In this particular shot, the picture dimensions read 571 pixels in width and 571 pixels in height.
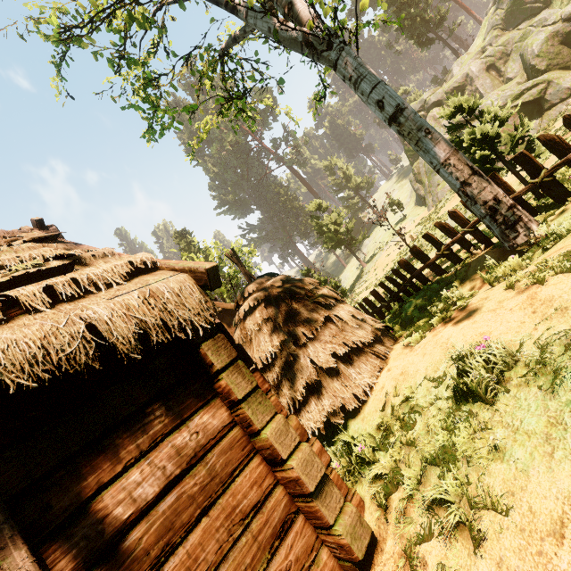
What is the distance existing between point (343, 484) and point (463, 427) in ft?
5.09

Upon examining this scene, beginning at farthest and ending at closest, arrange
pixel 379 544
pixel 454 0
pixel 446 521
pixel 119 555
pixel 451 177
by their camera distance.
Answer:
pixel 454 0, pixel 451 177, pixel 379 544, pixel 446 521, pixel 119 555

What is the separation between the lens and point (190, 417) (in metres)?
2.90

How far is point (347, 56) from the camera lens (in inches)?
241

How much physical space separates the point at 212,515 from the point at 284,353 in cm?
272

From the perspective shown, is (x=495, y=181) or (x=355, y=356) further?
(x=495, y=181)

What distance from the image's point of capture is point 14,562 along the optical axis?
1825mm

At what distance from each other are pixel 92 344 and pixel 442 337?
4.33 metres

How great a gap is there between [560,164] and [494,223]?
1456mm

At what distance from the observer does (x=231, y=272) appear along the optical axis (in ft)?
78.7

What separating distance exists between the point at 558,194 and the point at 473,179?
5.55ft

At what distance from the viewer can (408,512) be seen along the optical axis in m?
2.80

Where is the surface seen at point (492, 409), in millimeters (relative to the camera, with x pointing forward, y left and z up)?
(2676, -1936, -1158)

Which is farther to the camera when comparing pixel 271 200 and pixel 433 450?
pixel 271 200

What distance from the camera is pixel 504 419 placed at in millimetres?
2494

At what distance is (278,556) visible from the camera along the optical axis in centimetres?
267

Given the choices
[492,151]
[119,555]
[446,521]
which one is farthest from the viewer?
[492,151]

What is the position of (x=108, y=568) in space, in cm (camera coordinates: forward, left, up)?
(208, 129, -206)

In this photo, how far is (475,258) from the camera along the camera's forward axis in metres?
6.97

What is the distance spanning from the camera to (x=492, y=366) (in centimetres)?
302

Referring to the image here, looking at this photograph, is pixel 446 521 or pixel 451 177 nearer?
pixel 446 521

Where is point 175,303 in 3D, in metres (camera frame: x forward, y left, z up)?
(3.00, 1.16, -0.19)

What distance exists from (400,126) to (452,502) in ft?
21.1
